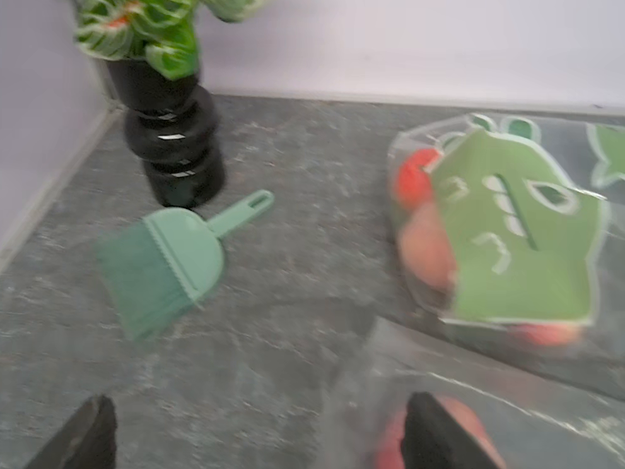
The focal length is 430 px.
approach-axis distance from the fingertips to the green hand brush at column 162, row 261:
288 millimetres
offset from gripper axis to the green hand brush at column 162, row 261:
Left 88 millimetres, down 177 millimetres
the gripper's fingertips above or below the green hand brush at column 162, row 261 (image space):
Below
